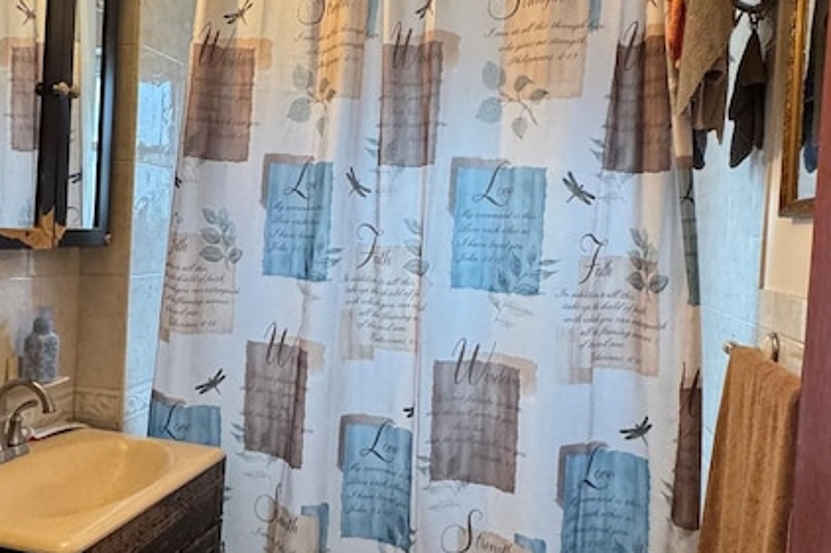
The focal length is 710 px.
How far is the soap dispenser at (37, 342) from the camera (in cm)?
174.3
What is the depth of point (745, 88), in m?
1.45
